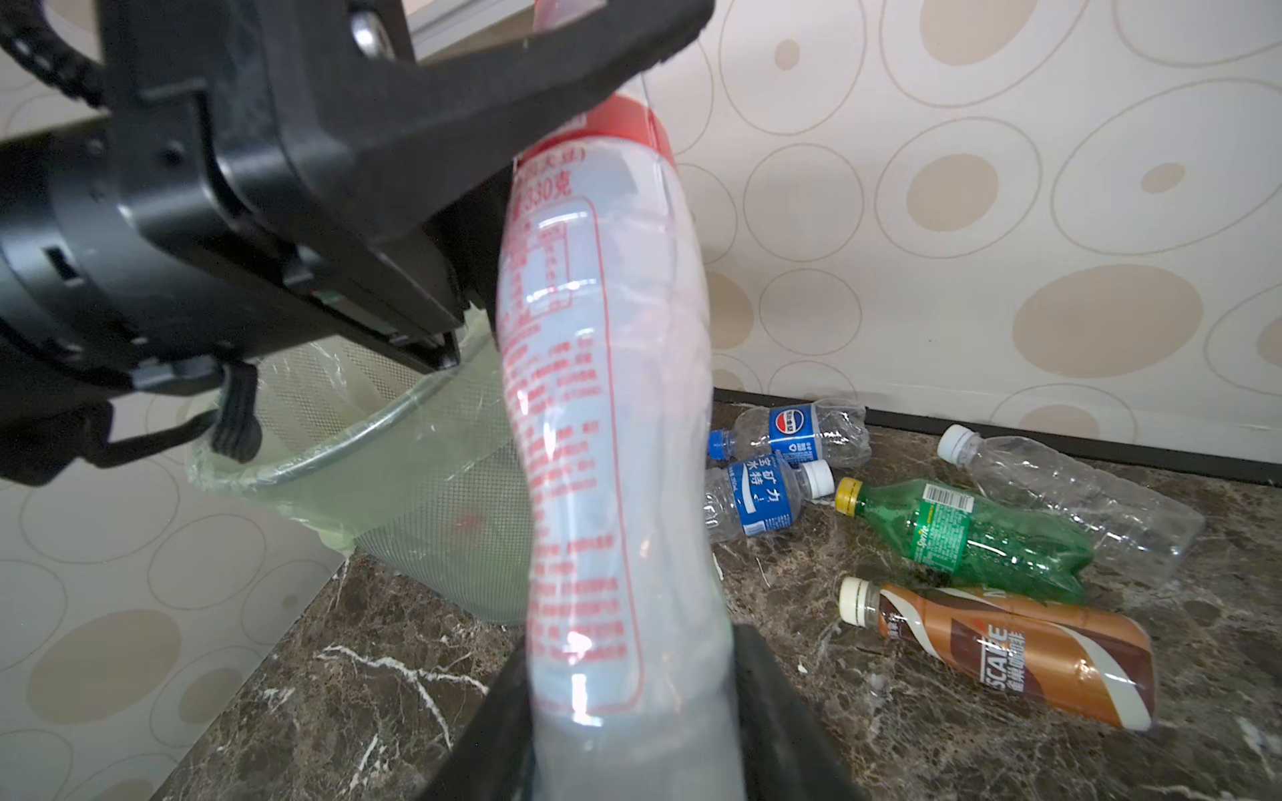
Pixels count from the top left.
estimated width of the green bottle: 2.3 inches.
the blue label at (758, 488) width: 1.8 inches.
